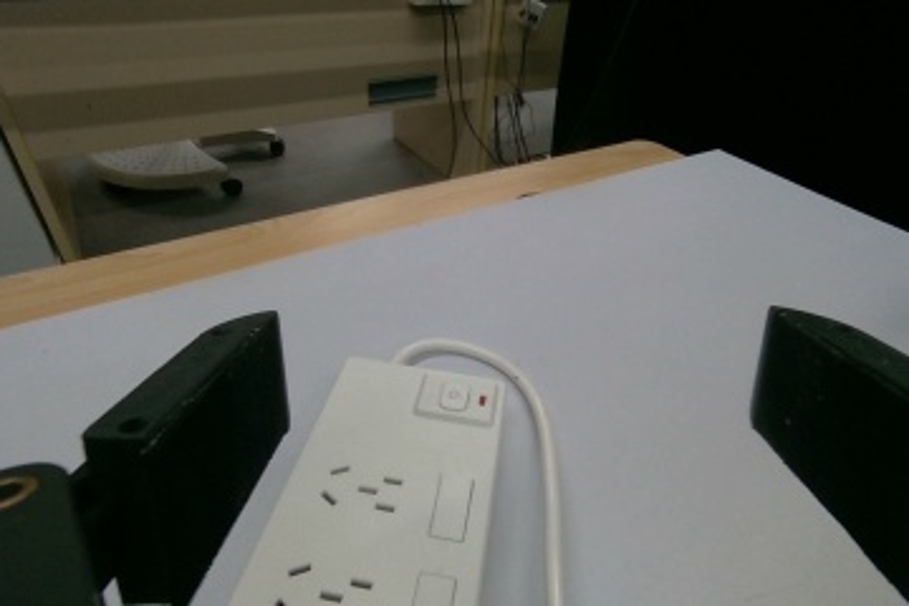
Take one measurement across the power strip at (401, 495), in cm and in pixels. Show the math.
Physical size ~ 8.4 cm
Endpoints: (290, 481), (490, 507)
Apparent size = sqrt((490 - 290)**2 + (507 - 481)**2) = 202 px
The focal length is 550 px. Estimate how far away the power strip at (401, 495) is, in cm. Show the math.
Depth = focal length * physical size / apparent size = 550 * 8.4 / 202 = 22.9 cm
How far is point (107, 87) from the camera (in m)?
1.15
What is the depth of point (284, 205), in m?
1.71
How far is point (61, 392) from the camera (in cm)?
29.0
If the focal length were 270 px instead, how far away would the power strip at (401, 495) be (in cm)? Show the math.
Depth = focal length * physical size / apparent size = 270 * 8.4 / 202 = 11.2 cm
